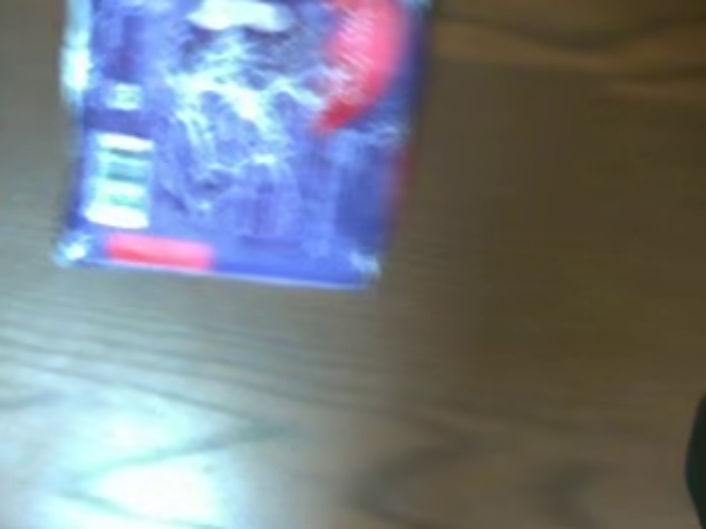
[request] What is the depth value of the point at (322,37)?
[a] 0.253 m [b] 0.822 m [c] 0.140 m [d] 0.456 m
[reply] a
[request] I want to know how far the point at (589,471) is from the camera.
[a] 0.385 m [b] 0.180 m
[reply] a
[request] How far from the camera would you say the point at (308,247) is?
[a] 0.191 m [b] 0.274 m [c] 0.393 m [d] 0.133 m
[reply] b
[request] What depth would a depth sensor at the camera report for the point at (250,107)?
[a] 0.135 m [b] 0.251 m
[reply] b
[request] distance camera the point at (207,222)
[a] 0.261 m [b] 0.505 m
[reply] a
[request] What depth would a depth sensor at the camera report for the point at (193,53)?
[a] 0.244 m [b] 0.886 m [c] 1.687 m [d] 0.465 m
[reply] a
